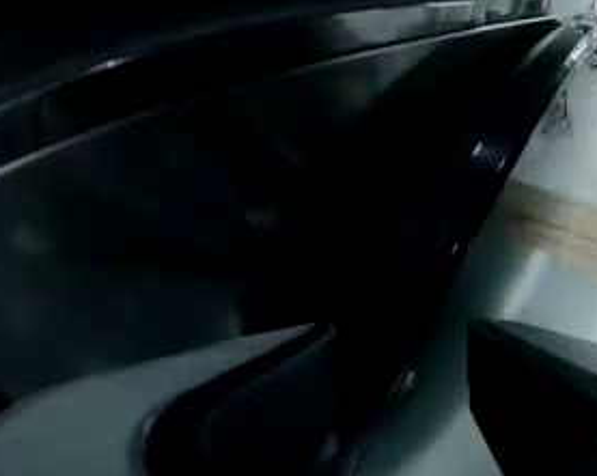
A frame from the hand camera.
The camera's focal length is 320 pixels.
Q: Is the spot at <576, 255> nearer than 200 cm to the camera or not?
A. Yes
B. No
A: A
Q: Is the spot at <589, 160> nearer than 80 cm to the camera or not?
A. Yes
B. No
A: B
Q: Is the spot at <593, 171> nearer than 56 cm to the camera or not?
A. Yes
B. No
A: B
Q: Is the spot at <576, 212> nearer than 210 cm to the camera or not?
A. No
B. Yes
A: B
